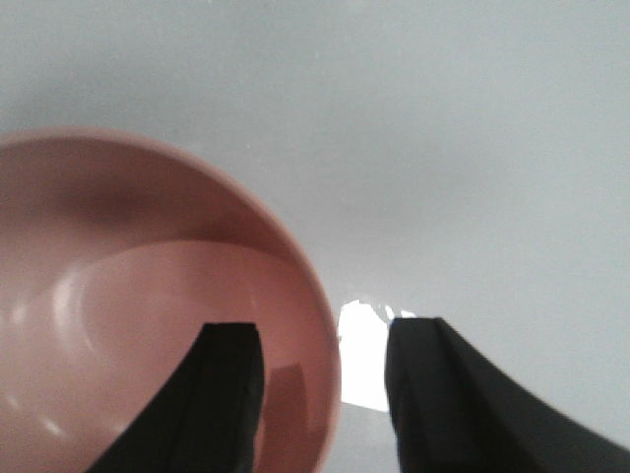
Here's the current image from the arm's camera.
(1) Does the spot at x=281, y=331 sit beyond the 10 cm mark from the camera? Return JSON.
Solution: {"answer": true}
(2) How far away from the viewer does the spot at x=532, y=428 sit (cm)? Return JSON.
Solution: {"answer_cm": 7.0}
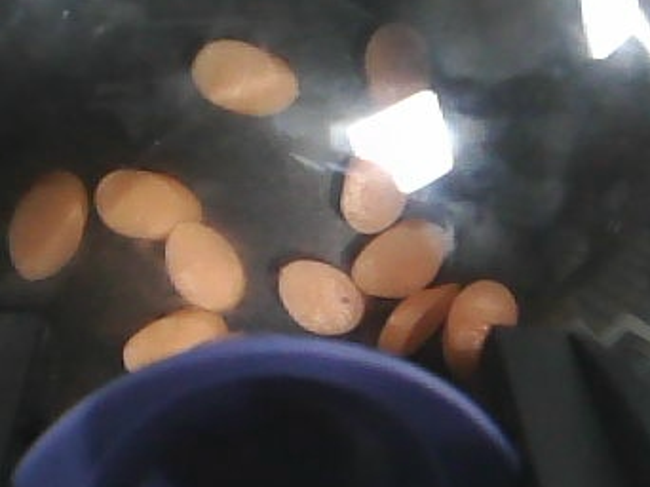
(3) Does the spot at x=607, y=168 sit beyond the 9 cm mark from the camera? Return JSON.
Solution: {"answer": true}
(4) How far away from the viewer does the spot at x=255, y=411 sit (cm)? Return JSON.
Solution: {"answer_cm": 9.5}
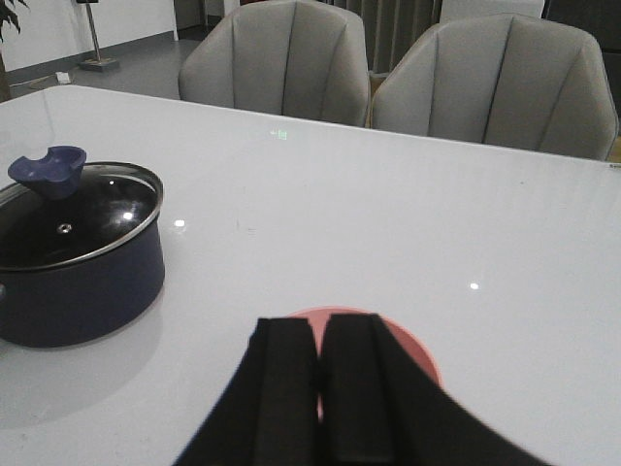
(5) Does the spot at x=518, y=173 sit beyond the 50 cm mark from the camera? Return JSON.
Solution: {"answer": true}
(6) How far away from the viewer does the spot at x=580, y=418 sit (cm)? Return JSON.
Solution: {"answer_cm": 36.2}
